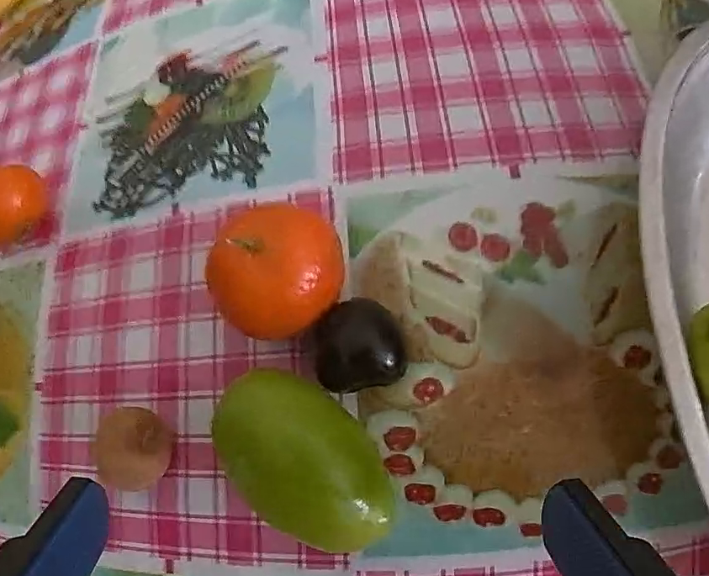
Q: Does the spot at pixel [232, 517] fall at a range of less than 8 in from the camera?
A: Yep.
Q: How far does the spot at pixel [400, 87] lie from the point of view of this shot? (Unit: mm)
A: About 185 mm from the camera.
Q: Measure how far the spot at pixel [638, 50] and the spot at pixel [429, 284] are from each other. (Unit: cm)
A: Straight line: 13.6 cm.
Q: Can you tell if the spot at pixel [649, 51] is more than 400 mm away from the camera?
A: Nope.
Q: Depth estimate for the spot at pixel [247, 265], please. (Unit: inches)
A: I'd say 5.3 in.
